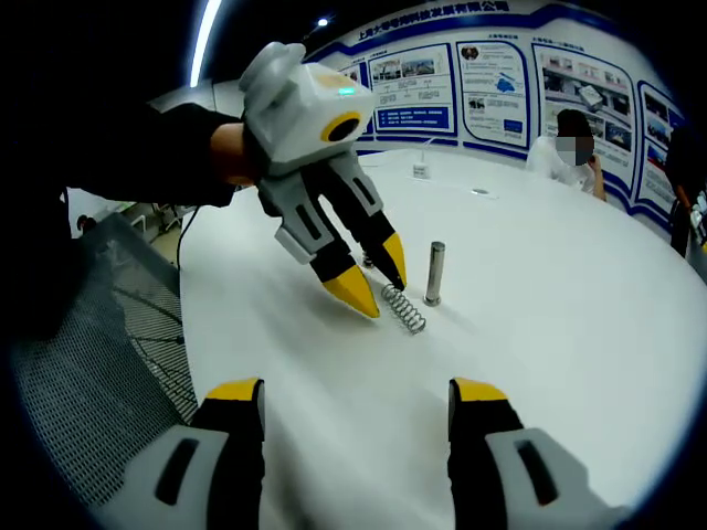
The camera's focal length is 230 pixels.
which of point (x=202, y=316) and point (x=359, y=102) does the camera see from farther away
Point (x=202, y=316)
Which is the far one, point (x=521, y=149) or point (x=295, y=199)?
Point (x=521, y=149)
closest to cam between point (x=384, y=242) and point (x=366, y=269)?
Point (x=384, y=242)
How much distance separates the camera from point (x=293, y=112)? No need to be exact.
97 millimetres
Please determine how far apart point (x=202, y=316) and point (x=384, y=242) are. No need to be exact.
204 millimetres
